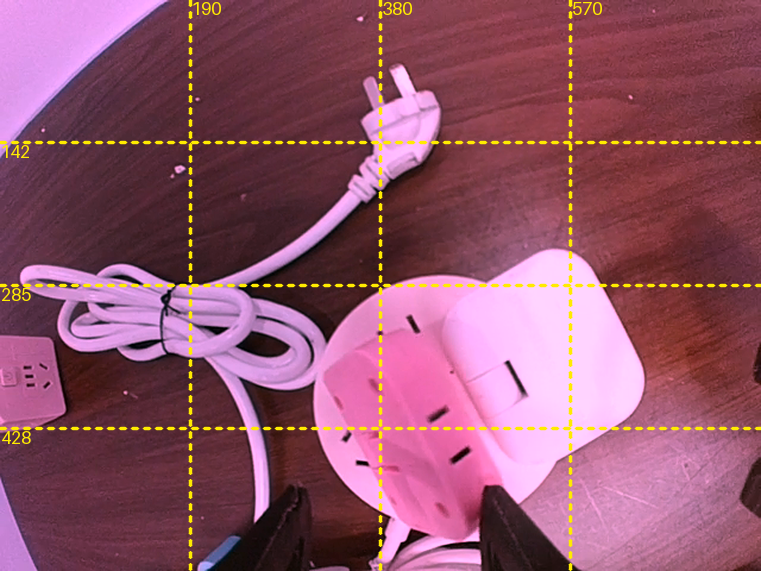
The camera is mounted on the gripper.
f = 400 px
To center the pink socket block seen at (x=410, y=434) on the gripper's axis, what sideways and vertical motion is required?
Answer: Right: 0.5 centimetres, up: 0.2 centimetres
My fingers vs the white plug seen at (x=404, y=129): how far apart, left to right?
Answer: Right: 0.4 centimetres
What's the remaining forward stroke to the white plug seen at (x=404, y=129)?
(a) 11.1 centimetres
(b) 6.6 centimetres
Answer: a
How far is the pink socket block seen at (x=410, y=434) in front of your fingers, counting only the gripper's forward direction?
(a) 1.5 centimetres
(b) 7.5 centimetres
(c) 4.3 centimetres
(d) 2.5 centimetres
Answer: d
